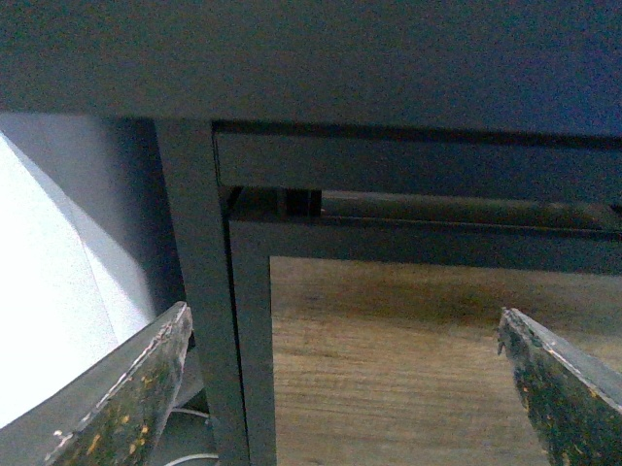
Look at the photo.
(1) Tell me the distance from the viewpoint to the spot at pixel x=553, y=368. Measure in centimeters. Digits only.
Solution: 8
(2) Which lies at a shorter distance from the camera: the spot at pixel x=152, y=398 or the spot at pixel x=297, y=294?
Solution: spot at pixel x=152, y=398
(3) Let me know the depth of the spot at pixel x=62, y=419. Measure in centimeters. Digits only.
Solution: 6
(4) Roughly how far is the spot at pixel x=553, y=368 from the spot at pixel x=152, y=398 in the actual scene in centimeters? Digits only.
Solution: 8
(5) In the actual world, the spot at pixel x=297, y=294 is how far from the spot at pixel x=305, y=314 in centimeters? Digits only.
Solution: 2
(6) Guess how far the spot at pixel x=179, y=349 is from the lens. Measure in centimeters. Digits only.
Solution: 9
